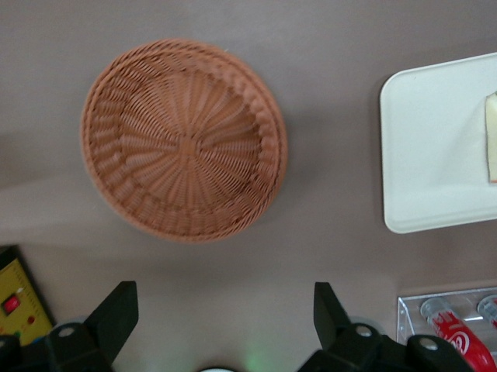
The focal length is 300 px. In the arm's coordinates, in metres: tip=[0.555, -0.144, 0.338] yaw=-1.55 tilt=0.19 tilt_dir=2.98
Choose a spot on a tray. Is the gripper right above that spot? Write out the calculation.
Tray: pixel (434, 155)
Spot straight below the gripper: (248, 152)
Gap right in the image ≈ 0.296 m
Gap up in the image ≈ -0.009 m
Image right, in the arm's axes = (cos(yaw), sin(yaw)) = (cos(-1.55), sin(-1.55)) = (0.021, -1.000)
Image up, in the arm's axes = (-sin(yaw), cos(yaw)) = (1.000, 0.021)
Move = gap right · image right + gap up · image up = 0.296 · (0.021, -1.000) + (-0.009) · (1.000, 0.021) = (-0.003, -0.296) m
Goal = tip + move = (0.555, -0.144) + (-0.003, -0.296) = (0.552, -0.440) m
Length of the move = √((-0.003)² + (-0.296)²) = 0.296 m
Lined up (within 0.02 m)? 0.296 ≥ 0.02, so no
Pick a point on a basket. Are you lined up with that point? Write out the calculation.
Basket: pixel (184, 139)
Spot straight below the gripper: (248, 152)
Gap right in the image ≈ -0.099 m
Gap up in the image ≈ 0.020 m
Image right, in the arm's axes = (cos(yaw), sin(yaw)) = (cos(-1.55), sin(-1.55)) = (0.021, -1.000)
Image up, in the arm's axes = (-sin(yaw), cos(yaw)) = (1.000, 0.021)
Move = gap right · image right + gap up · image up = -0.099 · (0.021, -1.000) + 0.020 · (1.000, 0.021) = (0.018, 0.099) m
Goal = tip + move = (0.555, -0.144) + (0.018, 0.099) = (0.573, -0.045) m
Length of the move = √(0.018² + 0.099²) = 0.101 m
Lined up (within 0.02 m)? 0.101 ≥ 0.02, so no
